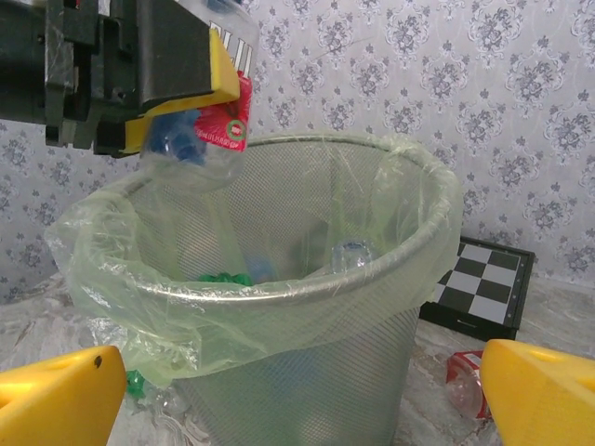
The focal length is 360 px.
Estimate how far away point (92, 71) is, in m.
0.16
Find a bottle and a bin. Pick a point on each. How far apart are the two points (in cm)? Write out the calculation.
Bottle: pixel (205, 138), depth ~ 21.0 cm
Bin: pixel (290, 360), depth ~ 21.0 cm
Difference across the image ~ 13.7 cm
Depth difference = 21.0 - 21.0 = 0.0 cm
Total distance = sqrt(difference across the image**2 + depth difference**2) = sqrt(13.7**2 + 0.0**2) = 13.7 cm
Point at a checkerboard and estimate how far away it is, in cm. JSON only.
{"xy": [480, 295], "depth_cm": 49.9}
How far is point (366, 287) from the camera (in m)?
0.19
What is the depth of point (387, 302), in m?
0.21
